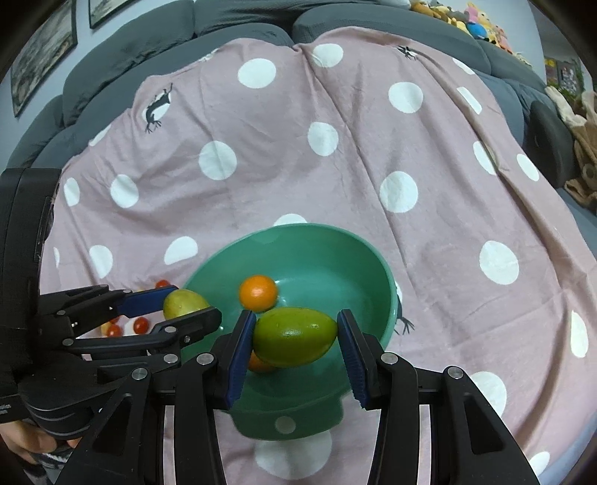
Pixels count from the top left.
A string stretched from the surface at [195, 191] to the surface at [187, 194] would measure 1.7 centimetres.
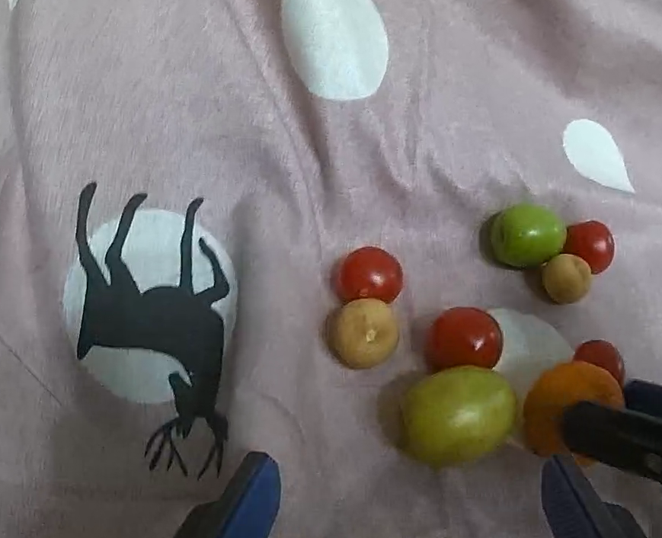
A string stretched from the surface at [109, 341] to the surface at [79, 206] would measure 5.0 centimetres.
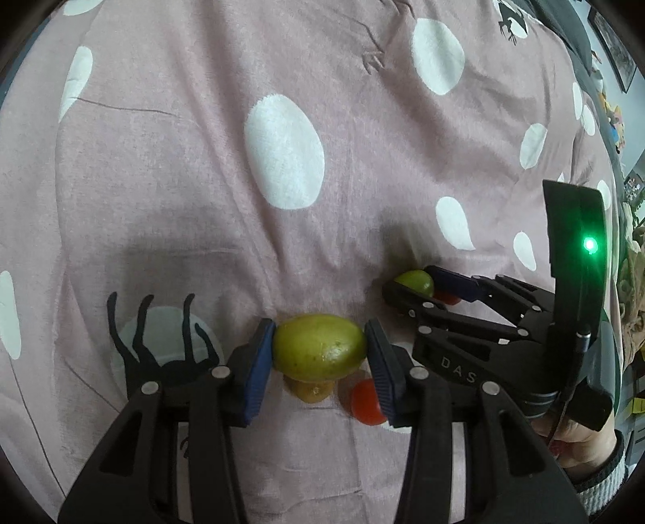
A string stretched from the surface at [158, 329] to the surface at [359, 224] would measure 14.4 centimetres.
